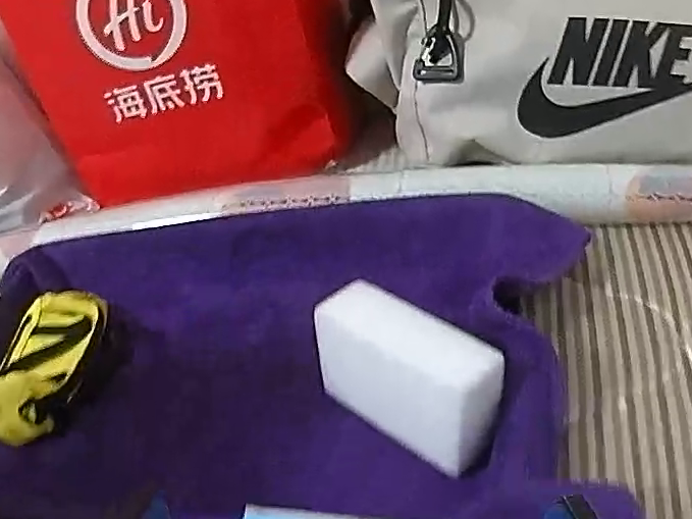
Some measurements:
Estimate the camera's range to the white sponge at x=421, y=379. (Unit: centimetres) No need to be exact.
24 cm
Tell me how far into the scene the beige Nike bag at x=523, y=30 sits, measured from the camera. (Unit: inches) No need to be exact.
13 in
